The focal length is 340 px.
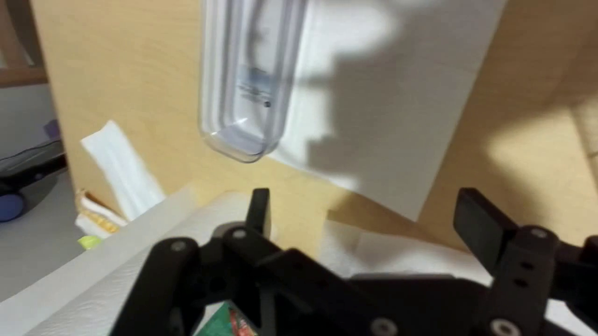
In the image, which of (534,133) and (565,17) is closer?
(565,17)

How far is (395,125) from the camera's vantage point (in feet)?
1.054

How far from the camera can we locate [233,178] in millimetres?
441

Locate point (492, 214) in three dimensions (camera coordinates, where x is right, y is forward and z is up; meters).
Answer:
(0.074, 0.133, -0.018)

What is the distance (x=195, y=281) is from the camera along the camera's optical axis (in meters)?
0.107

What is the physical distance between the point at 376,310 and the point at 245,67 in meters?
0.333

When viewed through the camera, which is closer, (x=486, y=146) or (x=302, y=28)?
(x=486, y=146)

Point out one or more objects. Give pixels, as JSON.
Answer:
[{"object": "clear container", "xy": [252, 126]}]

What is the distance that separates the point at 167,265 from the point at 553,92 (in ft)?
0.969

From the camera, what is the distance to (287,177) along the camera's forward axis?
0.402 meters

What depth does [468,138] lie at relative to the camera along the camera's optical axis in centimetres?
29.9

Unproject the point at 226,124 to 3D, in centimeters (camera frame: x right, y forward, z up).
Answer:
(-8.9, 40.7, 5.2)

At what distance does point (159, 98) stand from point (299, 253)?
1.345 ft

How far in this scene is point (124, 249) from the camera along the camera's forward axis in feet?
1.227

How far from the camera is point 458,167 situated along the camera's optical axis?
31.2 cm

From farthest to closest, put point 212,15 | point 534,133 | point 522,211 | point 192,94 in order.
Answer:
point 192,94, point 212,15, point 522,211, point 534,133

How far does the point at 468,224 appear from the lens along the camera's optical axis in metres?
0.149
